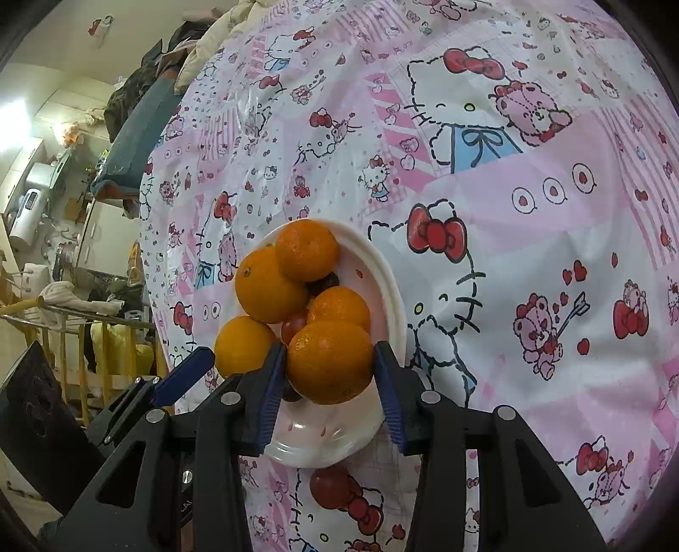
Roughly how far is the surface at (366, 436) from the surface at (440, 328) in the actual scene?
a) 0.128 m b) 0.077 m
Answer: b
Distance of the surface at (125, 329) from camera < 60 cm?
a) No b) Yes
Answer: a
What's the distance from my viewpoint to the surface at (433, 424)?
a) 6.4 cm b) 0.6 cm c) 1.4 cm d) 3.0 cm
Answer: a
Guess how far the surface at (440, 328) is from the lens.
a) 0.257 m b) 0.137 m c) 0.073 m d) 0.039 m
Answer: b
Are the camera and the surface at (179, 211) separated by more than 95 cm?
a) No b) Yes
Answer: a
